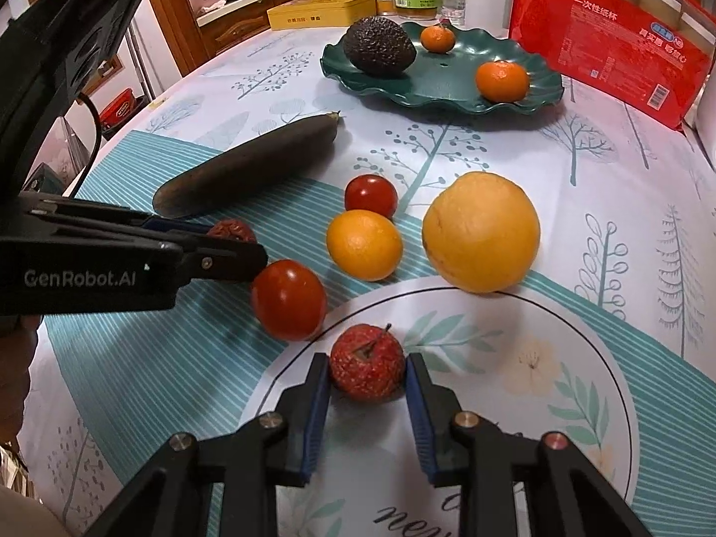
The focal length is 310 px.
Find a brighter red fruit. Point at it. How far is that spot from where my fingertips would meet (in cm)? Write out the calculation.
Where the fingertips would meet: at (369, 366), depth ~ 12.9 cm
Brighter red fruit: at (367, 361), depth ~ 10.6 cm
Ahead = object depth - fingertip depth = 10.6 - 12.9 = -2.3 cm
Right of the fingertips ~ -0.1 cm
Down from the fingertips ~ -0.8 cm
Straight-line distance = sqrt(ahead**2 + right**2 + down**2) = sqrt((-2.3)**2 + (-0.1)**2 + (-0.8)**2) = 2.4 cm
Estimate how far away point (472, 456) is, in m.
0.064
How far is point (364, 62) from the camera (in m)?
0.220
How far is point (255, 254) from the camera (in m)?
0.133
